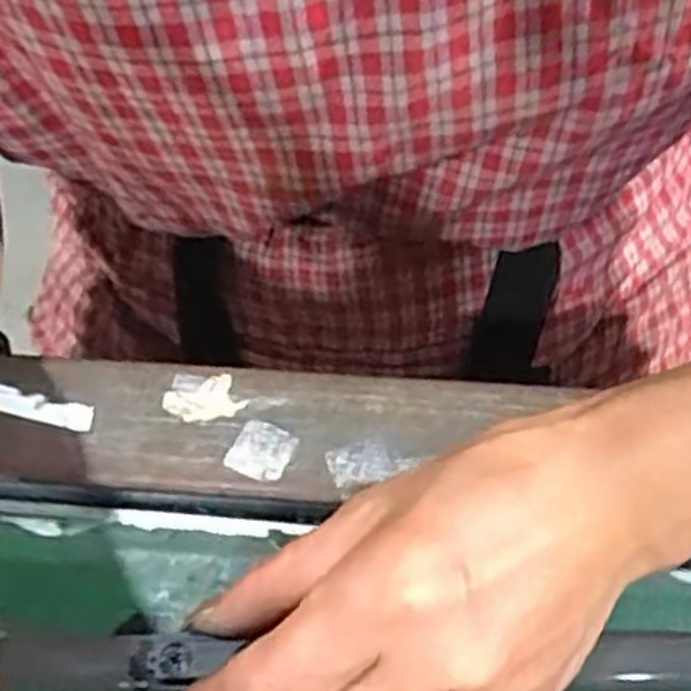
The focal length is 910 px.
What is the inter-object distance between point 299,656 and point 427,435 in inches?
4.24

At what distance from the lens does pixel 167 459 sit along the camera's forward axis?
0.300m

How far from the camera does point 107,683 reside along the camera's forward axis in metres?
0.272

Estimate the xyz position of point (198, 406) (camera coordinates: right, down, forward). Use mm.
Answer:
(-49, 21, 307)

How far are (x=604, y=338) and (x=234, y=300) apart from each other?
18.7cm

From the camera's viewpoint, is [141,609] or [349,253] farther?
[349,253]

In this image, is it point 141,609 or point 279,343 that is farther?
point 279,343

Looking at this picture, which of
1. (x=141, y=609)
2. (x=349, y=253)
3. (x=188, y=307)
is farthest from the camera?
(x=188, y=307)

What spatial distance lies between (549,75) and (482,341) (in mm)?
171

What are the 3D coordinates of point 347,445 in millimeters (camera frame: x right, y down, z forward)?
(1, 33, 294)

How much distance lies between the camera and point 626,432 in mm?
235

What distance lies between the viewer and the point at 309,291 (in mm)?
412

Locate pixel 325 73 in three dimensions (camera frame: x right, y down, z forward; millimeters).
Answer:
(-5, -76, 272)

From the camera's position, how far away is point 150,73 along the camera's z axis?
10.75 inches

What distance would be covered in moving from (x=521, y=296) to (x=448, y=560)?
0.743 feet

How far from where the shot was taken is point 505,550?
0.683ft

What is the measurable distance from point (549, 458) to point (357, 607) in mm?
67

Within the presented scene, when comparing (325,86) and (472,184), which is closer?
(325,86)

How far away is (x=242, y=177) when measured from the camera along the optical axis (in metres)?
0.312

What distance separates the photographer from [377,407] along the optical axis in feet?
0.981

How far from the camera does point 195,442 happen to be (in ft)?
0.989

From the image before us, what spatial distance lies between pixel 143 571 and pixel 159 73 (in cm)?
15.0

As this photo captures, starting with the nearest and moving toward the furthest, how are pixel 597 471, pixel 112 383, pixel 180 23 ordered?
pixel 597 471 → pixel 180 23 → pixel 112 383
